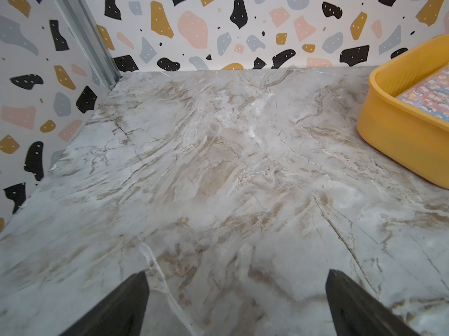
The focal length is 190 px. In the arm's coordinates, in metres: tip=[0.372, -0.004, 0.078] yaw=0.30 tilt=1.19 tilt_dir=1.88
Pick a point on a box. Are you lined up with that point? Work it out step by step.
Box: pixel (414, 151)
Where the gripper would land, going straight down: (241, 305)
Offset right in the picture ≈ 0.180 m
Offset up in the picture ≈ 0.117 m
Picture right, in the arm's axes = (cos(yaw), sin(yaw)) = (cos(0.30), sin(0.30)) = (0.955, 0.296)
Picture up, in the arm's axes = (-sin(yaw), cos(yaw)) = (-0.296, 0.955)
Move = offset right * picture right + offset up * picture up = 0.180 * (0.955, 0.296) + 0.117 * (-0.296, 0.955) = (0.137, 0.165) m
Target = tip + move = (0.372, -0.004) + (0.137, 0.165) = (0.509, 0.161) m
Distance to move = sqrt(0.137^2 + 0.165^2) = 0.214 m
Lined up (within 0.02 m)? 0.214 >= 0.02, so no
